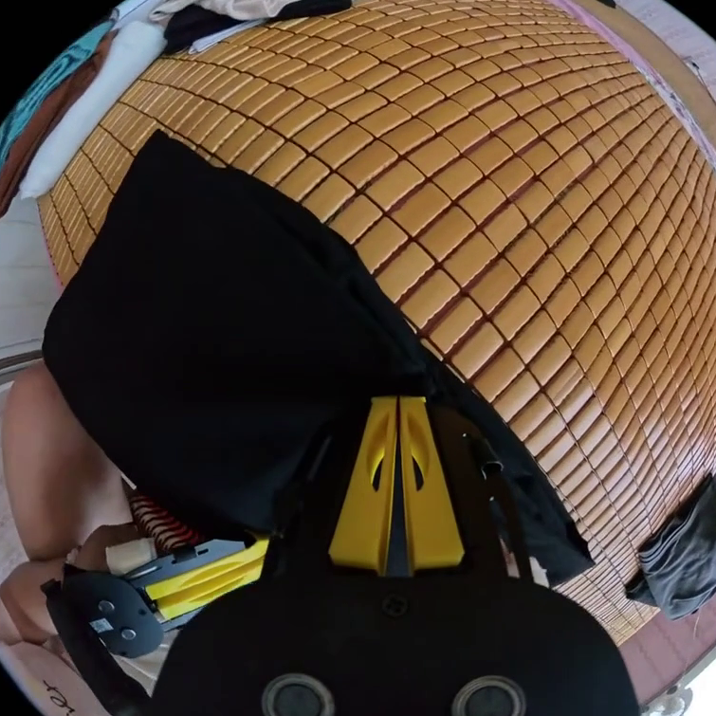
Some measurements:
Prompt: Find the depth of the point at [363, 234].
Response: 172 millimetres

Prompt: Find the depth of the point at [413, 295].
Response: 175 millimetres

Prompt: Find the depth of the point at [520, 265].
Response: 170 millimetres

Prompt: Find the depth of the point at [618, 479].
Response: 181 millimetres

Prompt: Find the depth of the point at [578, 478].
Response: 185 millimetres

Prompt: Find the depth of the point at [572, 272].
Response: 169 millimetres

